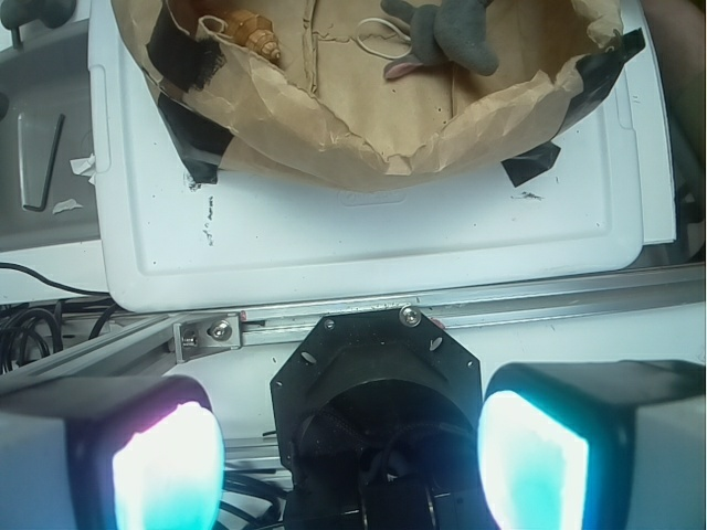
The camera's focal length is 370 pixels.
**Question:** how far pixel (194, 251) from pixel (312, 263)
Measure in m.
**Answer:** 0.083

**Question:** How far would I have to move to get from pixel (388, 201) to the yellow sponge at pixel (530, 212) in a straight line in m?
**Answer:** no yellow sponge visible

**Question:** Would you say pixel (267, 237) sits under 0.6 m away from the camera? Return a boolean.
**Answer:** true

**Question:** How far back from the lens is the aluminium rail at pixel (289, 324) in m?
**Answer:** 0.257

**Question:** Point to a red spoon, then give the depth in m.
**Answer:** red spoon not visible

